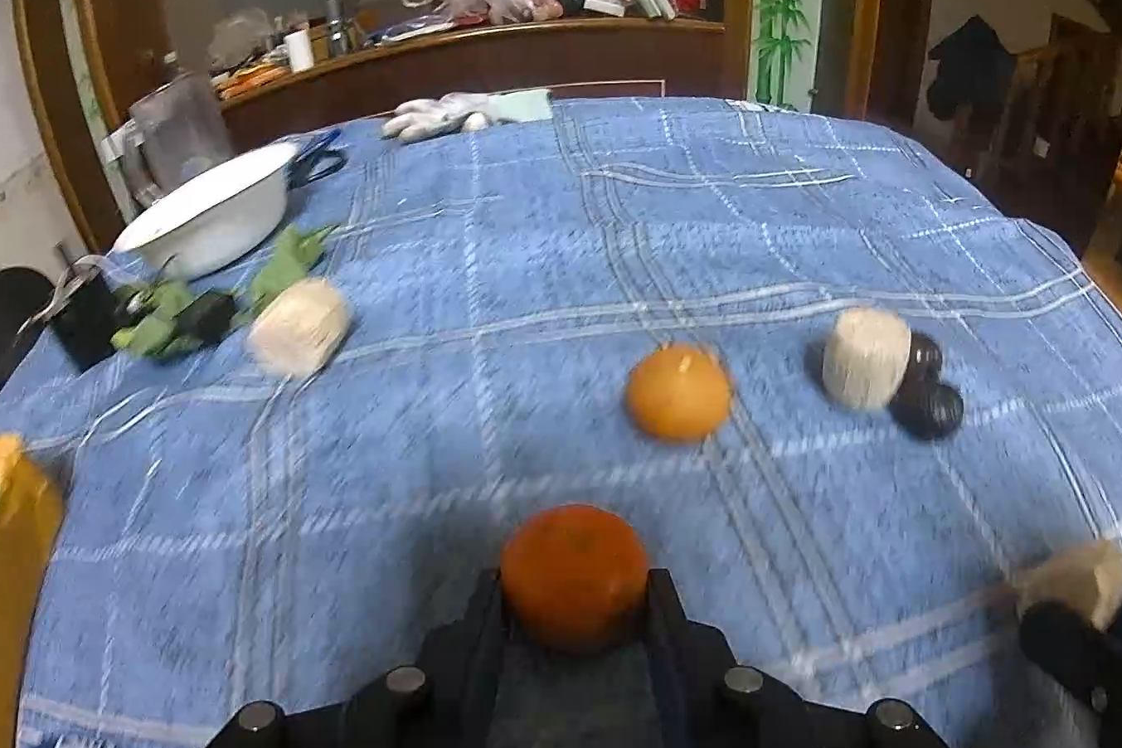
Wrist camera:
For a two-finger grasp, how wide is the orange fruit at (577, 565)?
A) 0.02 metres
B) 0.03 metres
B) 0.03 metres
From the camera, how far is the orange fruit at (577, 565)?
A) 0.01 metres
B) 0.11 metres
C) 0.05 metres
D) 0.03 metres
B) 0.11 metres
